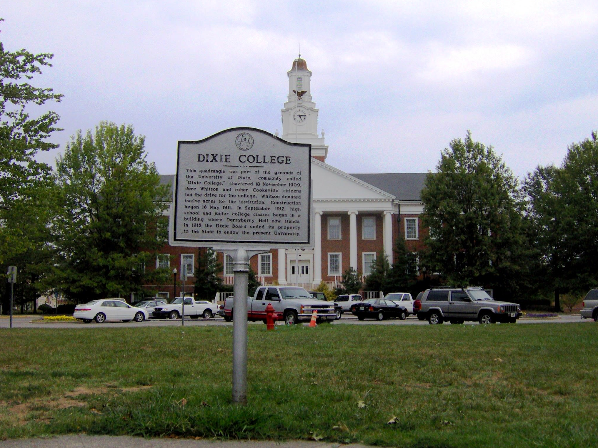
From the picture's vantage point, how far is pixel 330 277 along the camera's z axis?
58417mm

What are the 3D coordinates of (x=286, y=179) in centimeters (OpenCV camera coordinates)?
(-15, -55, 733)

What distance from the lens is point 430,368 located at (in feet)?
30.4

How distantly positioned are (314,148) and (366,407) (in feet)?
187

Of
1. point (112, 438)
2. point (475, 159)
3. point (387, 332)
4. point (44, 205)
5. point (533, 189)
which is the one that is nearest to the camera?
point (112, 438)

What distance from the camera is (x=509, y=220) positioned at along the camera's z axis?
152ft

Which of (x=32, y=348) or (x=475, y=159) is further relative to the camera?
(x=475, y=159)

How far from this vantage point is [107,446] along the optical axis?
5653 mm

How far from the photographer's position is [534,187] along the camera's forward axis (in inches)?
2599

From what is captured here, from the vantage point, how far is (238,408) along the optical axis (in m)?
6.45

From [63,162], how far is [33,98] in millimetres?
28339

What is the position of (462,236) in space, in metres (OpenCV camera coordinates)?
(12.69, 0.98, 46.64)

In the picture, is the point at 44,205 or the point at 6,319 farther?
the point at 6,319

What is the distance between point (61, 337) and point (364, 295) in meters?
40.9

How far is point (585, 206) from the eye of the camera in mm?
48058

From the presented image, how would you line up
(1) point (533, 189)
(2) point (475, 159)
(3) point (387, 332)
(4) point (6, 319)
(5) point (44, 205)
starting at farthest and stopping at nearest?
(1) point (533, 189) > (2) point (475, 159) > (4) point (6, 319) > (5) point (44, 205) > (3) point (387, 332)

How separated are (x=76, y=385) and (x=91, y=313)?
1044 inches

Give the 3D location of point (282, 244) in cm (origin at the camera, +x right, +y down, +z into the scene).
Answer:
(-19, 24, 718)

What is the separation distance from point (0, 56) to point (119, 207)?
87.0 ft

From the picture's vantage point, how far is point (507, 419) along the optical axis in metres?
6.36

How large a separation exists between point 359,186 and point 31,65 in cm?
3933

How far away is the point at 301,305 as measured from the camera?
24.2 m

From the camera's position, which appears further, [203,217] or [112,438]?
[203,217]
